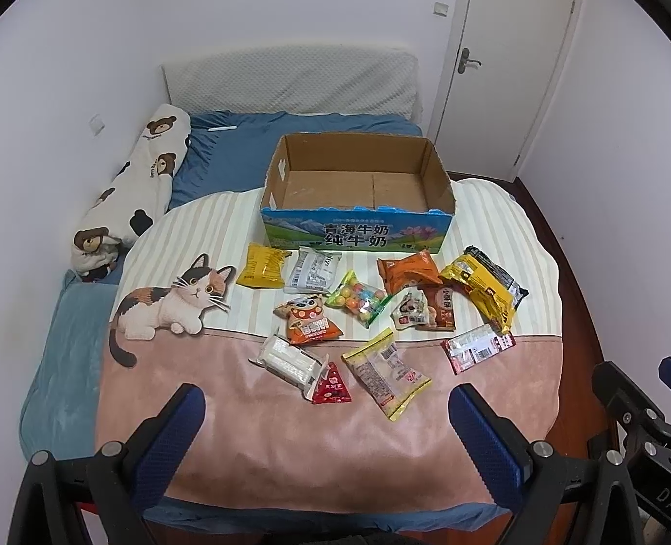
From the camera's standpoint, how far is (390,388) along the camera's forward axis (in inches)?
16.28

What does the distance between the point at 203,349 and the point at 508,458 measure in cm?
47.0

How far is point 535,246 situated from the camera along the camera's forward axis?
56.5 centimetres

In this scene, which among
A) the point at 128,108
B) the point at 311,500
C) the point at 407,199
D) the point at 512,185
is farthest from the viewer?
the point at 512,185

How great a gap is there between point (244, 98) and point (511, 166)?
2081 millimetres

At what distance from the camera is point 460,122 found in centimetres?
178.1

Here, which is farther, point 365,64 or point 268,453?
point 365,64

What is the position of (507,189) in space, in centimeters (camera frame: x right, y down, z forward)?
(141.8, -71.1, 210.5)

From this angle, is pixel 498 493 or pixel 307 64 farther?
pixel 307 64

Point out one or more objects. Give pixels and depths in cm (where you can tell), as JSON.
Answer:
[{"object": "closed door", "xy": [511, 60]}, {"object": "headboard cushion", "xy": [292, 85], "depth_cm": 149.1}, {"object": "cat-print blanket", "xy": [275, 444], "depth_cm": 38.1}, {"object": "red triangular packet", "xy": [332, 386], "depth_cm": 42.2}, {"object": "red-white bar wrapper", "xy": [478, 348], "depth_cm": 45.1}, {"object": "empty open cardboard box", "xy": [356, 189], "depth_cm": 65.5}]

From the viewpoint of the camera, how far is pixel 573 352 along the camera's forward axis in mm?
1282

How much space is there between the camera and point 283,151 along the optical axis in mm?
625

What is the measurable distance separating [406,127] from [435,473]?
1.656m

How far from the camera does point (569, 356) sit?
1.267 m

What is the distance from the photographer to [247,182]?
1212mm

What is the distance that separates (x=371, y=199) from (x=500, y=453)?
60.8 cm

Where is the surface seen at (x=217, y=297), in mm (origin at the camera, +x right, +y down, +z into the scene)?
(-206, 41, 490)

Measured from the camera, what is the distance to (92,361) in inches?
24.38
